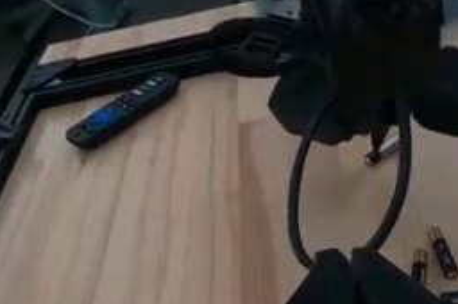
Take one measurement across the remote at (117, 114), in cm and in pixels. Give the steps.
True size ≈ 13.5 cm
Endpoints: (75, 144), (174, 76)
Apparent size = √((174 - 75)² + (144 - 76)²) = 120 px
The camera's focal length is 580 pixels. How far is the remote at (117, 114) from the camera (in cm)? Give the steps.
Depth = focal length × true size / apparent size = 580 × 13.5 / 120 = 65.2 cm
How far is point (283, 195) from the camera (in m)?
0.496
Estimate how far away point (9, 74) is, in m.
2.749
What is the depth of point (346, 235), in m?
0.447
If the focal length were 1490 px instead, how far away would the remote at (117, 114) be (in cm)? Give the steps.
Depth = focal length × true size / apparent size = 1490 × 13.5 / 120 = 167.6 cm
